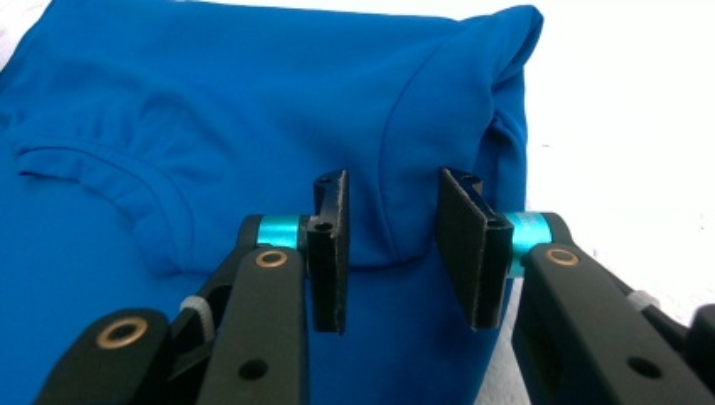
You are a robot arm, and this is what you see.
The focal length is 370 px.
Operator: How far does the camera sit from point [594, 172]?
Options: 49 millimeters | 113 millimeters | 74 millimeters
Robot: 113 millimeters
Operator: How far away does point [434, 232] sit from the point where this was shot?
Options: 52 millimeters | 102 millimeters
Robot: 102 millimeters
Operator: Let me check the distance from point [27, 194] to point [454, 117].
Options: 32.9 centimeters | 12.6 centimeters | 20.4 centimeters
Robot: 20.4 centimeters
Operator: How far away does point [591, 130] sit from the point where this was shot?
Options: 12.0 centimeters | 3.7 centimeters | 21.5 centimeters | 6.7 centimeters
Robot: 12.0 centimeters
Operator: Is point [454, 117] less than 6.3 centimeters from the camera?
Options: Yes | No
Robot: No
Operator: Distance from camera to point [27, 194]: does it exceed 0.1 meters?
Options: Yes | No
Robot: Yes
